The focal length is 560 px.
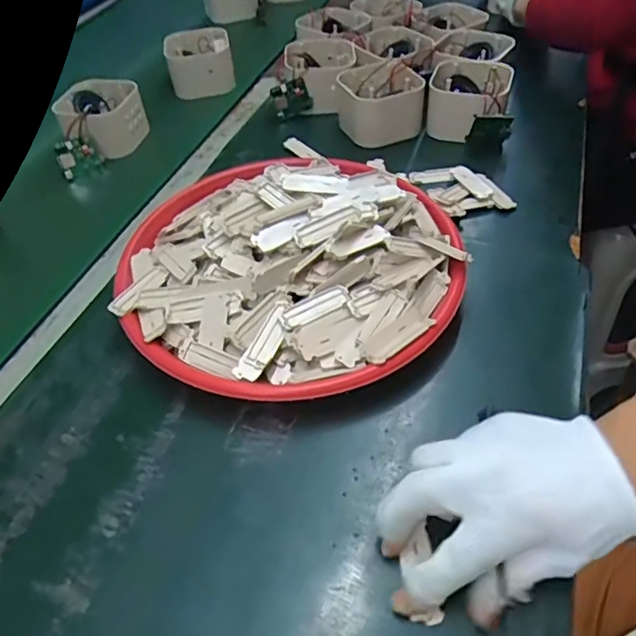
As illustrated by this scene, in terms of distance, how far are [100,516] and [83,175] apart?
1.429 ft

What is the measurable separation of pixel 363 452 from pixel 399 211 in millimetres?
227

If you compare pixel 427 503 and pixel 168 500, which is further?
pixel 168 500

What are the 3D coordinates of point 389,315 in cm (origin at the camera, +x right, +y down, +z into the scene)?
(5.6, -0.2, 43.5)

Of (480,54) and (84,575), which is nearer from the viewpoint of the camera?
(84,575)

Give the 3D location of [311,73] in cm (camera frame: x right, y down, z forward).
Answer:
(-0.7, -29.5, 67.6)

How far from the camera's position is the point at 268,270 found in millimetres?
447

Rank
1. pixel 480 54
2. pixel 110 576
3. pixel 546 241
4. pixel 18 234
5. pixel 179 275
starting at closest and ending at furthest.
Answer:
pixel 110 576
pixel 179 275
pixel 546 241
pixel 18 234
pixel 480 54

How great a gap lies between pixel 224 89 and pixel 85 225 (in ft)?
0.943

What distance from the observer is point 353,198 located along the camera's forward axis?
0.477 m

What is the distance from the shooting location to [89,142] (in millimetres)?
655

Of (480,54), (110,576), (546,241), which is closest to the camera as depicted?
(110,576)

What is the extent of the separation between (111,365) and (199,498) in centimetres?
14.1

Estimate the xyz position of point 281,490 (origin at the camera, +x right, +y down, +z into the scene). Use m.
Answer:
(-0.024, 0.114, 0.371)

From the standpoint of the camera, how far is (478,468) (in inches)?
12.21

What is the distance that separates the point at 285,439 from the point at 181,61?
1.897 feet

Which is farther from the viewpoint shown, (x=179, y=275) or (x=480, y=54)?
(x=480, y=54)

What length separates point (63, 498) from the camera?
37.7 cm

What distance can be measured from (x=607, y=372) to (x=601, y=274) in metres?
0.221

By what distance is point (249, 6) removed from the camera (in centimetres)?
92.9

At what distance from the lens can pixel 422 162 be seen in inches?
24.41

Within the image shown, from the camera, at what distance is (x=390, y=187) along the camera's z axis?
50.9 cm

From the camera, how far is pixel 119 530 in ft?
1.179
